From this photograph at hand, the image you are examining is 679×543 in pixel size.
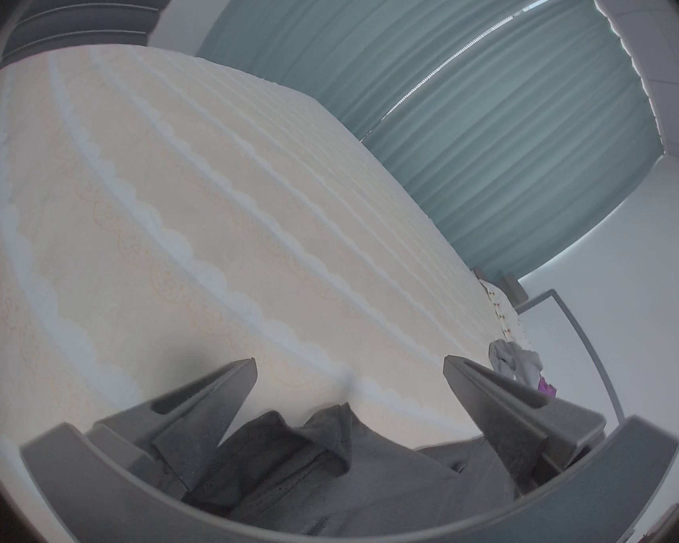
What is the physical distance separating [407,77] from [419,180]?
0.666 metres

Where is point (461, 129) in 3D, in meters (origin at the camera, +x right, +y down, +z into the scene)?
(0.744, -0.870, 0.966)

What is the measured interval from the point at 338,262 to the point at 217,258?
12.0cm

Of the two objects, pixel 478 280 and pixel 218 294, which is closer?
pixel 218 294

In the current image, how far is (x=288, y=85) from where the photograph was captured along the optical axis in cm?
105.3

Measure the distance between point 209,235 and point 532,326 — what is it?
68.80 inches

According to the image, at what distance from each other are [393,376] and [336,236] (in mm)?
161

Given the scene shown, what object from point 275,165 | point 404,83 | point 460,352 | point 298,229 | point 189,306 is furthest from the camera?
point 404,83

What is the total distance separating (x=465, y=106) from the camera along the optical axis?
0.877 m

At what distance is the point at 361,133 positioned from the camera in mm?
1150

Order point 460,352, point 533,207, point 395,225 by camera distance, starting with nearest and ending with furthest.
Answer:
1. point 460,352
2. point 395,225
3. point 533,207

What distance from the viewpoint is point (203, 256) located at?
0.378 ft

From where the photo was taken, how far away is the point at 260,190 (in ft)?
0.612

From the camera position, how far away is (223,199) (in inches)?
5.82

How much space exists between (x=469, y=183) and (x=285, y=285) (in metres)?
1.464

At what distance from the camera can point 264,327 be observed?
0.121m

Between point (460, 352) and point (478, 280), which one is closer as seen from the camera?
point (460, 352)

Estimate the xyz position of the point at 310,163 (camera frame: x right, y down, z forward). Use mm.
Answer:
(-48, -175, 306)

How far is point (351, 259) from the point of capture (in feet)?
0.762

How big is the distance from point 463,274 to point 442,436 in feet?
2.692

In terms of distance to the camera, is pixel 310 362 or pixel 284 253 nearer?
pixel 310 362

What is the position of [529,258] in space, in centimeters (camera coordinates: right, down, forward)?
(156.1, -9.6, 128.8)

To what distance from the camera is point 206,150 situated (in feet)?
0.521
